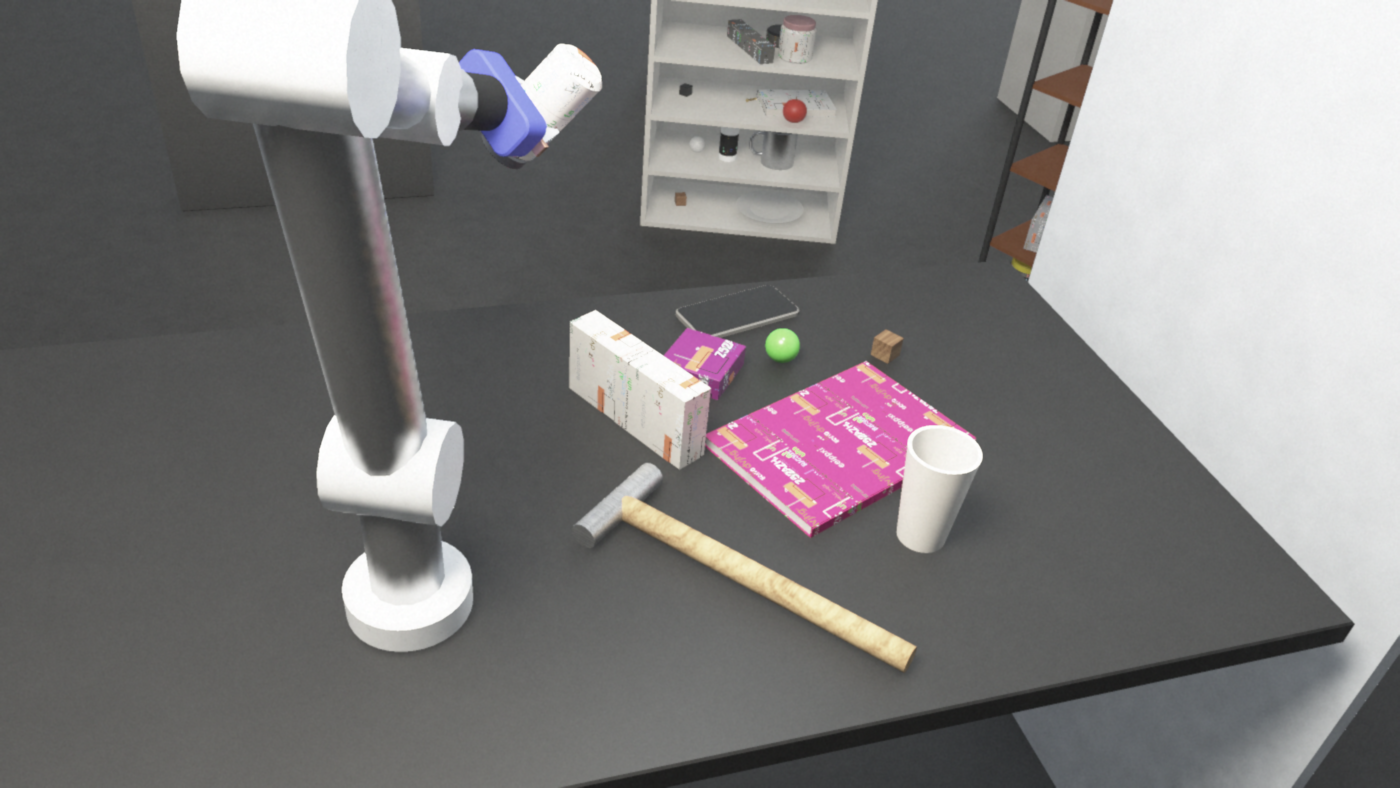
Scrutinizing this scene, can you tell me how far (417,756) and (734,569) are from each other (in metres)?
0.314

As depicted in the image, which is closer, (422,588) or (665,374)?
(422,588)

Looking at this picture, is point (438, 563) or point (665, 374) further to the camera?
point (665, 374)

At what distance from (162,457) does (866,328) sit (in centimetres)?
80.2

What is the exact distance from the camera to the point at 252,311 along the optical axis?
97.70 inches

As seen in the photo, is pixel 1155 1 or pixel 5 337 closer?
pixel 1155 1

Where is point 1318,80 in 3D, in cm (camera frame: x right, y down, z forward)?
(60.1, -30.4, 106.4)

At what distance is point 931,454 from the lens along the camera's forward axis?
104.9 centimetres

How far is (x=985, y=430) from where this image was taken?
1216 mm

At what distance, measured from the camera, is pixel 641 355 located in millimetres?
1125

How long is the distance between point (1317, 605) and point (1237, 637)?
106 mm

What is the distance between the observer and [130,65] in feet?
11.497

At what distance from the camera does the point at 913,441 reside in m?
1.024

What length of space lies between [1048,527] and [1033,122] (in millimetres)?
2864

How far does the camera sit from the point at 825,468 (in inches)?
44.23

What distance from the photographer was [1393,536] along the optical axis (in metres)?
1.040

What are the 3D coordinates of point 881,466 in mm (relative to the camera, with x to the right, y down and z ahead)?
(188, 75, 1133)

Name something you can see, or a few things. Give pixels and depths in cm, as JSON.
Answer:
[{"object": "box", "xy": [707, 359], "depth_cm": 123.5}]
